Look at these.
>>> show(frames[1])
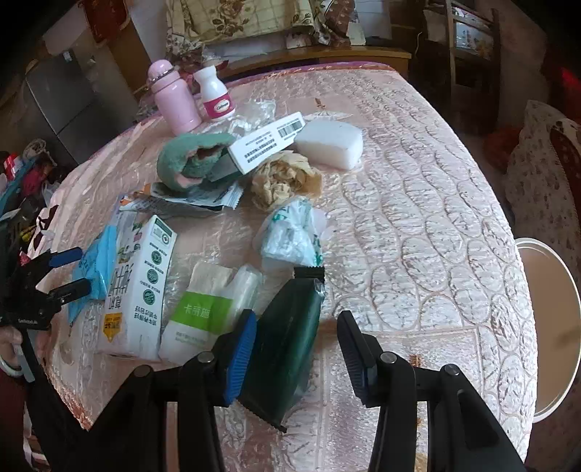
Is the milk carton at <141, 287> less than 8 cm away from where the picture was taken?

no

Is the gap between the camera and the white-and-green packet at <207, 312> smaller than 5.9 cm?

no

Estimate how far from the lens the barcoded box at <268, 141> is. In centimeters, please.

17.2

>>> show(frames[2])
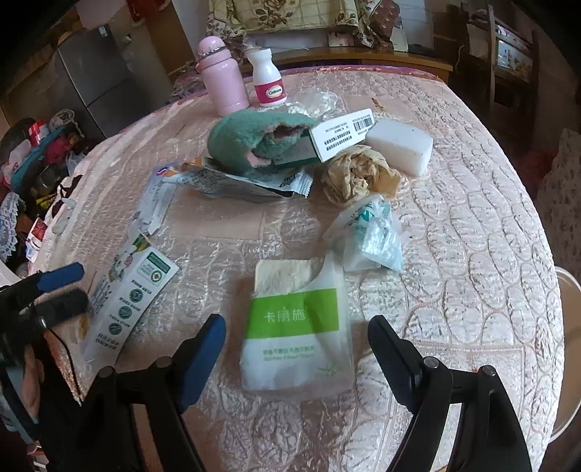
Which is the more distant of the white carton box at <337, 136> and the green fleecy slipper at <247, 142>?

white carton box

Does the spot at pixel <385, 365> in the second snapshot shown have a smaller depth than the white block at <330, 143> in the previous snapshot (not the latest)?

yes

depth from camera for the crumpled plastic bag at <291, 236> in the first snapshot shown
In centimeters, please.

12.7

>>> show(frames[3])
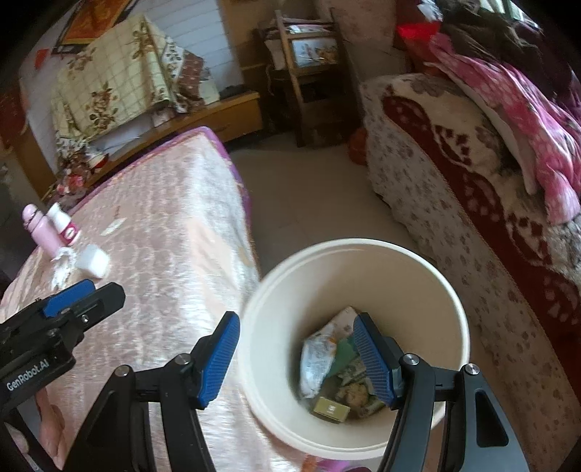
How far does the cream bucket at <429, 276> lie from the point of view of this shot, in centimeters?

24.2

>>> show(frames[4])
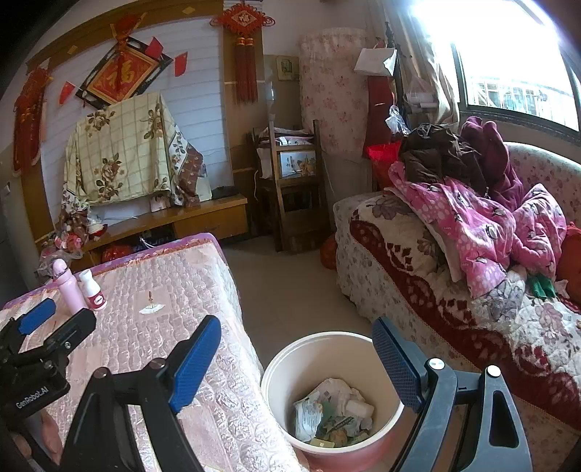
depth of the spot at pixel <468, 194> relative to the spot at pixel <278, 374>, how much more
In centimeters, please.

10.4

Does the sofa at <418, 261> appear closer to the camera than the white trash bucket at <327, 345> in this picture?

no

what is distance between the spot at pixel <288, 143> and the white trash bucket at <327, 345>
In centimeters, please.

131.8

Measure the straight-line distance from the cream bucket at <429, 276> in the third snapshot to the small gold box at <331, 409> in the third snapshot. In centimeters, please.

24.6

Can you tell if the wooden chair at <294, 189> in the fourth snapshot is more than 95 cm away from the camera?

yes

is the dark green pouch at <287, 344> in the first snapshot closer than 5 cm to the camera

no

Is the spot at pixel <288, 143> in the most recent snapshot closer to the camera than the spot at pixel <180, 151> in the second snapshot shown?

no

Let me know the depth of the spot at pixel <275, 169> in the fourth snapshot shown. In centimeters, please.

136.4

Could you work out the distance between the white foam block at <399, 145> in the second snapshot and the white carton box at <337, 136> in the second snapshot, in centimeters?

5.9

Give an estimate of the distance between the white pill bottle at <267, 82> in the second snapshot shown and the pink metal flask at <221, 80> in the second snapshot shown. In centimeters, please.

8.2

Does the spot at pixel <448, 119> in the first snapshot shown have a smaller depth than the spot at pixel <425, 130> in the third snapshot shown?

no

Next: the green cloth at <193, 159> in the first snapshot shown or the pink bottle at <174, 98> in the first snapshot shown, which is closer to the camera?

green cloth

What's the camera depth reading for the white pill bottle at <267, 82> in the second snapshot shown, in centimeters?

28.5

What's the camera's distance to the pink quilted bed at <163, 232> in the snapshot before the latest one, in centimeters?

24.9

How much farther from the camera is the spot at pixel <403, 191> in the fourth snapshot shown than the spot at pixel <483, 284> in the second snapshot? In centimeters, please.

53.8

